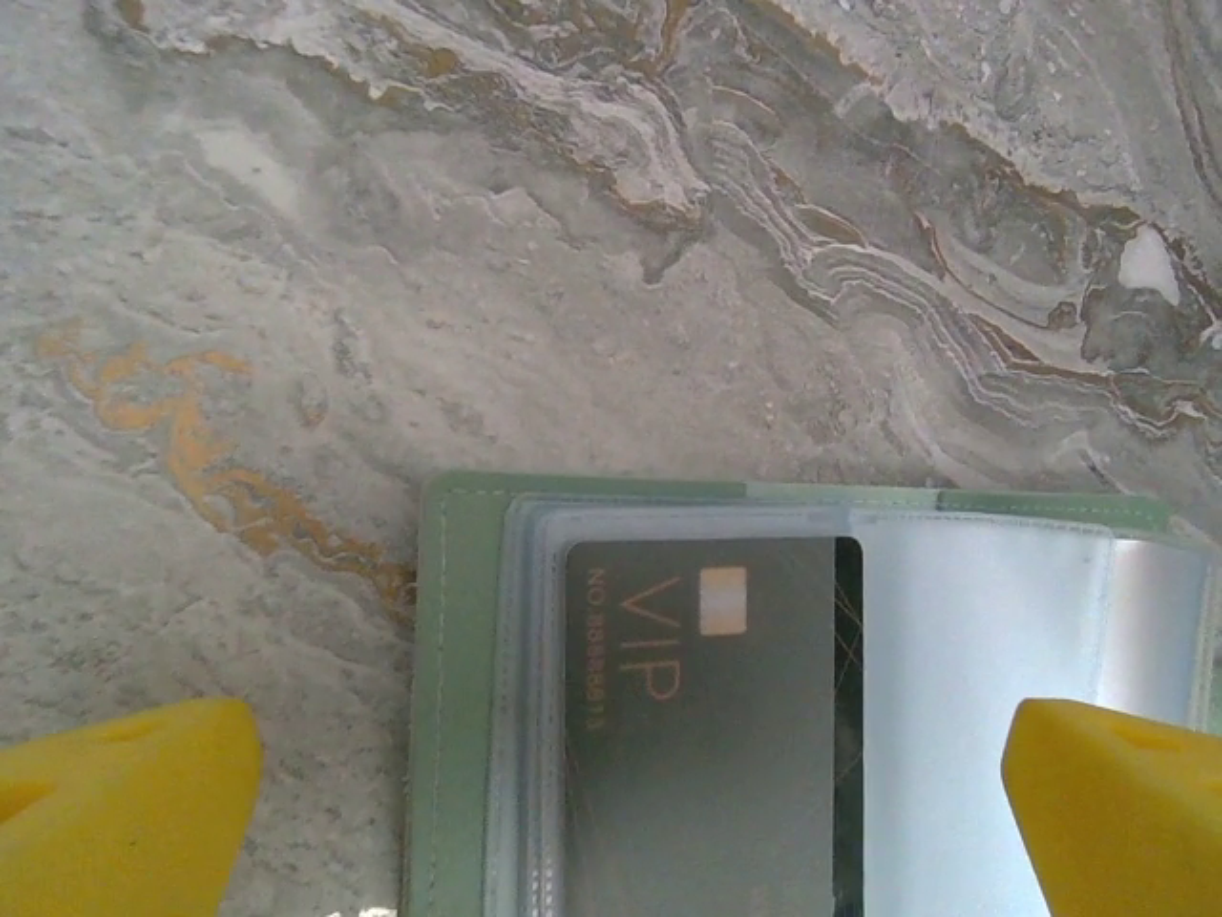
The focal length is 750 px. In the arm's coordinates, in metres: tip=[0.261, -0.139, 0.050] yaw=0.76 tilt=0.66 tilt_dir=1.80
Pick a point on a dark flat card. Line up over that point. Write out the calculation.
Dark flat card: at (697, 747)
Spot straight below the gripper: (572, 702)
Error right in the picture ≈ 0.021 m
Error up in the picture ≈ -0.009 m
Picture right, in the arm's axes = (cos(yaw), sin(yaw)) = (cos(0.76), sin(0.76)) = (0.725, 0.689)
Picture up, in the arm's axes = (-sin(yaw), cos(yaw)) = (-0.689, 0.725)
Move = error right * picture right + error up * picture up = 0.021 * (0.725, 0.689) + (-0.009) * (-0.689, 0.725) = (0.021, 0.008) m
New position = tip + move = (0.261, -0.139) + (0.021, 0.008) = (0.282, -0.131) m
Distance to move = sqrt(0.021^2 + 0.008^2) = 0.022 m
Lined up to begin with (within 0.02 m)? 0.022 >= 0.02, so no
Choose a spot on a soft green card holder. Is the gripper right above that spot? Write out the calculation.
Soft green card holder: at (449, 709)
Spot straight below the gripper: (572, 702)
Error right in the picture ≈ -0.018 m
Error up in the picture ≈ -0.003 m
Picture right, in the arm's axes = (cos(yaw), sin(yaw)) = (cos(0.76), sin(0.76)) = (0.725, 0.689)
Picture up, in the arm's axes = (-sin(yaw), cos(yaw)) = (-0.689, 0.725)
Move = error right * picture right + error up * picture up = -0.018 * (0.725, 0.689) + (-0.003) * (-0.689, 0.725) = (-0.011, -0.015) m
New position = tip + move = (0.261, -0.139) + (-0.011, -0.015) = (0.250, -0.154) m
Distance to move = sqrt((-0.011)^2 + (-0.015)^2) = 0.019 m
Lined up (within 0.02 m)? 0.019 < 0.02, so yes
